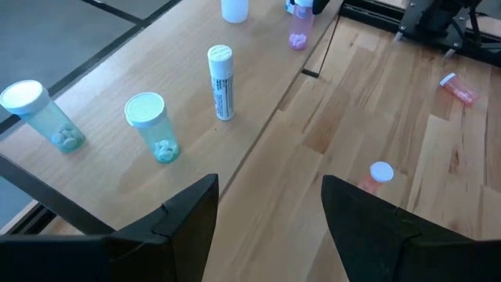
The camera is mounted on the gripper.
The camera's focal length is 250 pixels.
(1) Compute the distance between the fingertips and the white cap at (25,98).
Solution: 7.2 inches
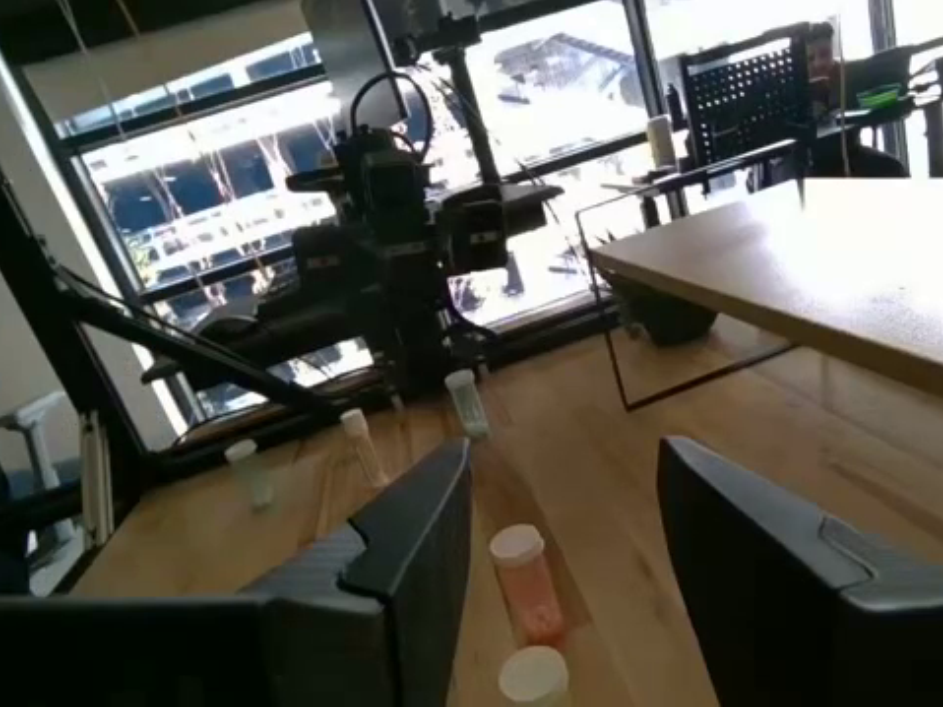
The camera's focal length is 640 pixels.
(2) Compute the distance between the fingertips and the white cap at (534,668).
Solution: 6.6 inches
